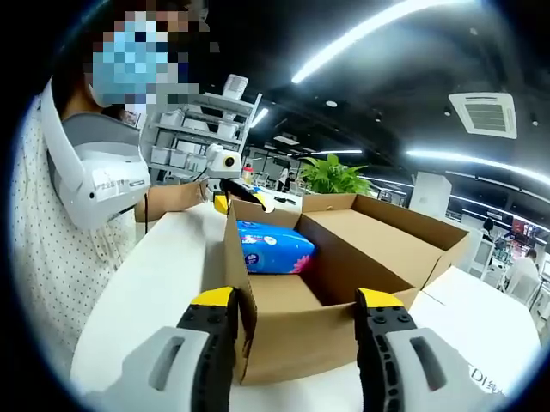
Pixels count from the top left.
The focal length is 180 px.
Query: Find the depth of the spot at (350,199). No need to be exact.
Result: I'd say 436 millimetres.
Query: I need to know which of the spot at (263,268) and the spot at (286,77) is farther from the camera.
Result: Farther: the spot at (286,77)
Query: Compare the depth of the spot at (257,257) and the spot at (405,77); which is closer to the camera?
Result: The spot at (257,257) is closest.
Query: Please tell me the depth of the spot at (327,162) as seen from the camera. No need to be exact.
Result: Estimated at 848 millimetres.
